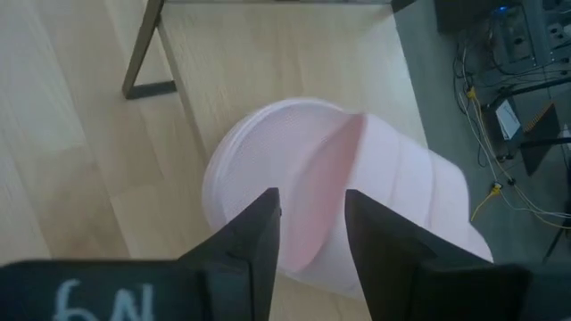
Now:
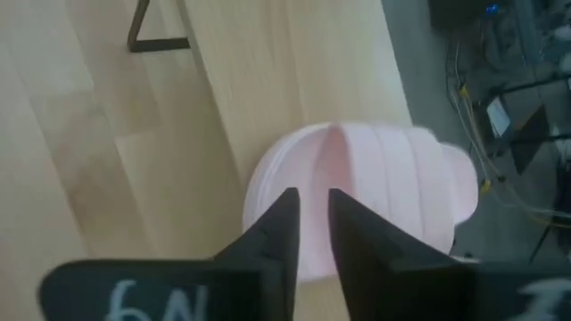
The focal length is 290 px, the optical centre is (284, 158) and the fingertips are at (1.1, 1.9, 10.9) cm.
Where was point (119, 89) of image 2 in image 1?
[114, 141]
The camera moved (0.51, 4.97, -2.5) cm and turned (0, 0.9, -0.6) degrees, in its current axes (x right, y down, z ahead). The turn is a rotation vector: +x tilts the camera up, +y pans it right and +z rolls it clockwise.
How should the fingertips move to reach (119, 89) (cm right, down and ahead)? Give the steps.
In image 1: (114, 141)
Lens distortion: small
With the camera's turn undone = (114, 141) rotated by (0, -0.9, 0.6) degrees = (108, 139)
Shift in y = 139 - 89 = 50 px
Pixels from centre = 139 - 158 = -19 px
Depth = (focal length * move down - pixels from centre * move ahead) / shift = (290 * 4.97 - (-19) * (-2.5)) / 50 = (1441.3 - 47.5) / 50 = 1393.8 / 50 = 27.9 cm
Right of the camera: about -16.1 cm
Down from the camera: about -6.7 cm
Offset = (right, down, depth) - fingertips = (-16.1, -6.7, 27.9) - (1.1, 1.9, 10.9) = (-17.2, -8.6, 17.0) cm
Is that point where the fingertips would close? no
